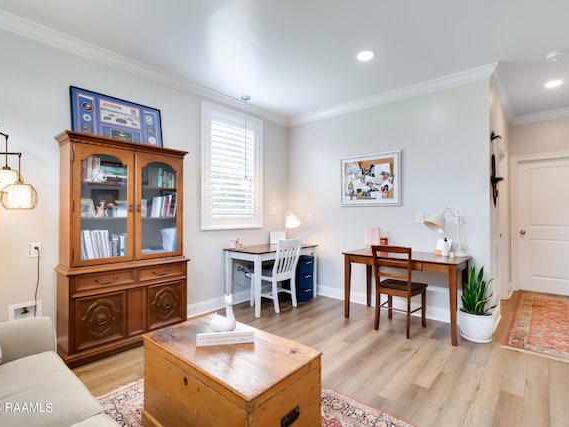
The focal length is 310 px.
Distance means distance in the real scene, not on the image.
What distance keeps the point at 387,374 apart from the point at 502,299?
9.56 feet

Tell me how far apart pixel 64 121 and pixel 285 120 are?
2946 mm

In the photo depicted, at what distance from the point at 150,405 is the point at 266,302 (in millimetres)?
2519

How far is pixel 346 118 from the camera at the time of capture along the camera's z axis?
4.26 metres

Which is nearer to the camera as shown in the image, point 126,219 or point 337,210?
point 126,219

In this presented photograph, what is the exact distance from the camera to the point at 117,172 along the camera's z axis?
8.83ft

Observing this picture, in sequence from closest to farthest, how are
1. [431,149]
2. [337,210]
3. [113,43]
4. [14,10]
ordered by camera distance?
1. [14,10]
2. [113,43]
3. [431,149]
4. [337,210]

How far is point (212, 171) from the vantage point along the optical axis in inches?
151

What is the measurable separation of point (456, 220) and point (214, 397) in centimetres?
304

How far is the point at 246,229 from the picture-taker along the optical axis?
4.25 m

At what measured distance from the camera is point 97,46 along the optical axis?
109 inches

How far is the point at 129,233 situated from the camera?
108 inches

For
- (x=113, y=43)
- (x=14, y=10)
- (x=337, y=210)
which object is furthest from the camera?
(x=337, y=210)

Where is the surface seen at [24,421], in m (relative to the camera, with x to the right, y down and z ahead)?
(-0.95, 0.76, 1.14)

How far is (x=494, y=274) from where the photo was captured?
11.1 feet

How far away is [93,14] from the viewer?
7.66 ft

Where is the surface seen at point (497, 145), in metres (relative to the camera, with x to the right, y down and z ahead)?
(2.46, -0.78, 3.61)

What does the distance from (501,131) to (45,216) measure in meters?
5.01

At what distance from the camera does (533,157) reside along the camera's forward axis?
458cm

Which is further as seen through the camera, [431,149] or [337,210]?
[337,210]

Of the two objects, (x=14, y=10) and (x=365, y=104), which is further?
(x=365, y=104)

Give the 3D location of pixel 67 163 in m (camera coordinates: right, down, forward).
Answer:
(-1.71, -0.39, 2.47)

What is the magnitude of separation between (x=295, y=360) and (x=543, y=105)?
483 cm
